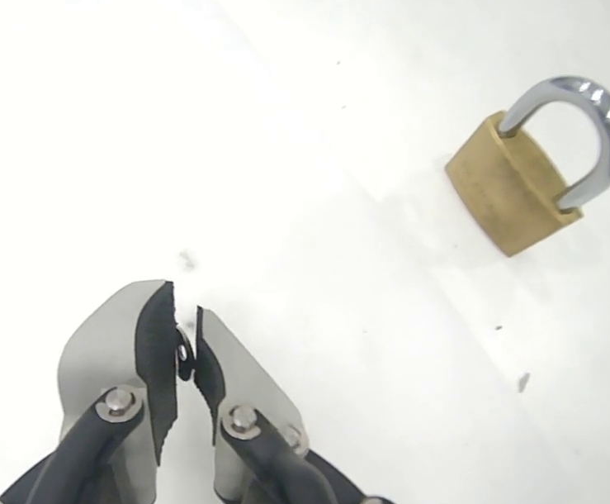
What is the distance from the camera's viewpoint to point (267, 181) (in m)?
0.18

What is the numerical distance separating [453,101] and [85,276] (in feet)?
0.58

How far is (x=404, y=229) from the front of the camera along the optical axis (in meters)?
0.18

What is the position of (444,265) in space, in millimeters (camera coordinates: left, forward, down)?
(-53, 174, 6)

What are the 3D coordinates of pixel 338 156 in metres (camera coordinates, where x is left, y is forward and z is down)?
(-0.013, 0.185, -0.040)

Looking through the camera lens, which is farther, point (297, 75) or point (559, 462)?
point (297, 75)

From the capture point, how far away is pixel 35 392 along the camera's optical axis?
0.14 metres

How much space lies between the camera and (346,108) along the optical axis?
193mm

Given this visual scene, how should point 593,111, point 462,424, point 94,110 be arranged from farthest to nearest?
1. point 94,110
2. point 462,424
3. point 593,111

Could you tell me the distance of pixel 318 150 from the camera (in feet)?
0.61

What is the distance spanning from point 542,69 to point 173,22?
0.557ft

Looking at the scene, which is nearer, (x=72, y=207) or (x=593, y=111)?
(x=593, y=111)

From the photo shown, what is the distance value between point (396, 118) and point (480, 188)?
4.9cm

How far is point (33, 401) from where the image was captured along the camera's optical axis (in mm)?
134

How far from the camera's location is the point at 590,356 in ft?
0.56

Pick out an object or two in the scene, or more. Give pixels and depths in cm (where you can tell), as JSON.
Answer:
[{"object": "small metal key", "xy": [186, 356]}, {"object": "brass padlock", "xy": [509, 190], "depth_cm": 15.7}]

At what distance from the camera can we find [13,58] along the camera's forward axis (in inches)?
7.44

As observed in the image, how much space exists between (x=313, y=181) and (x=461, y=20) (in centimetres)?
10.6
